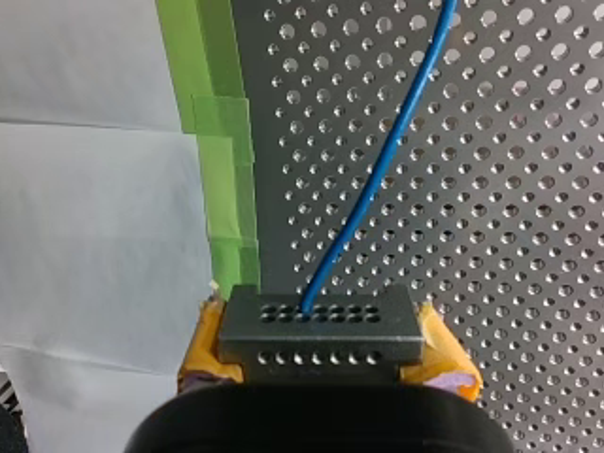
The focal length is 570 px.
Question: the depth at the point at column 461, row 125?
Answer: 35.9 centimetres

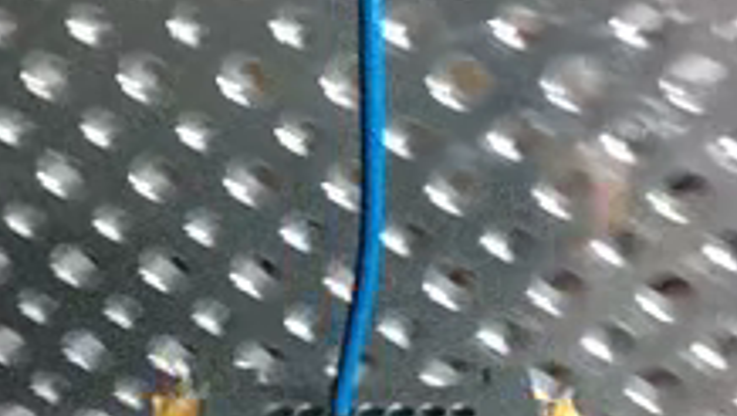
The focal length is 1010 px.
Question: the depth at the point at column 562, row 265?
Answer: 19.3 centimetres

